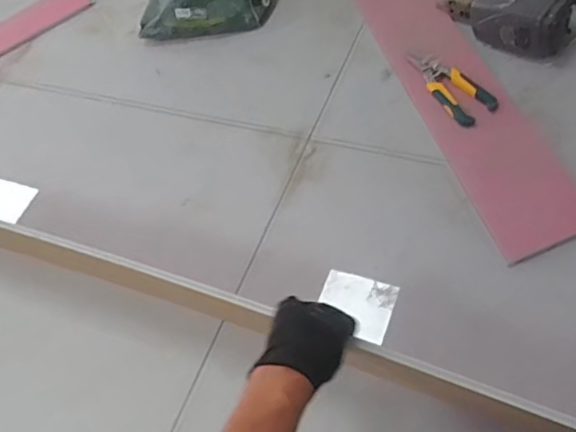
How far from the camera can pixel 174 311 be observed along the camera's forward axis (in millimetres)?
845

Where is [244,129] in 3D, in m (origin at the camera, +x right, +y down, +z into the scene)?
(-0.073, -0.156, 0.967)

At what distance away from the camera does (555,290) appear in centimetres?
72.7

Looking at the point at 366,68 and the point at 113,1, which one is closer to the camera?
the point at 366,68

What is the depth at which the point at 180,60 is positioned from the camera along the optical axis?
42.20 inches

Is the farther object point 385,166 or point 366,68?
point 366,68

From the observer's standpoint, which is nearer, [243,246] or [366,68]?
[243,246]

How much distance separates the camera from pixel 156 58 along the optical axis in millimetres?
1089

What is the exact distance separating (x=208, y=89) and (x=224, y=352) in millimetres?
517

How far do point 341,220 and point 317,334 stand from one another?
0.994ft

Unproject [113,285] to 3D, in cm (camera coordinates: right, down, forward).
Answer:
(-27.5, 11.1, 91.0)

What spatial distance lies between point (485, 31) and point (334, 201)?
386 mm

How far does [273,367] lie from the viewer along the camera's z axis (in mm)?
481

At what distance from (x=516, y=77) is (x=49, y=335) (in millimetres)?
875

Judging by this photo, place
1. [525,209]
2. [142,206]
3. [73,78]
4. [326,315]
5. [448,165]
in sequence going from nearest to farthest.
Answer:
1. [326,315]
2. [525,209]
3. [448,165]
4. [142,206]
5. [73,78]

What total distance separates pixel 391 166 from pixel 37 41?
87.5 cm

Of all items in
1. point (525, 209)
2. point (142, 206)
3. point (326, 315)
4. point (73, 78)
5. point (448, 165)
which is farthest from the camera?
point (73, 78)

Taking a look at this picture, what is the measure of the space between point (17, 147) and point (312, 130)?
0.568 m

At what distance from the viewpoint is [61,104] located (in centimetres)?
111.0

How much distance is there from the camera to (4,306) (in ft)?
3.158

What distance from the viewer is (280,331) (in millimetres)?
532

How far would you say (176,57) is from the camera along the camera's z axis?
3.534 ft

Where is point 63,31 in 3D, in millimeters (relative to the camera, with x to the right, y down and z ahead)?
(-480, -405, 1228)
